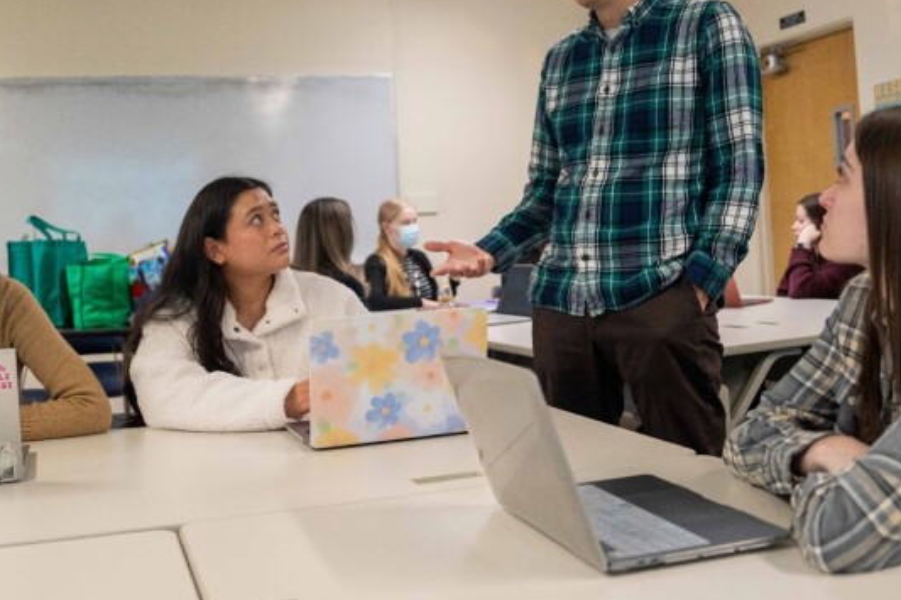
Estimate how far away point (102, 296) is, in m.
4.40
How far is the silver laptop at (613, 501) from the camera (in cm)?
105.5
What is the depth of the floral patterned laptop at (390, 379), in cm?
161.0
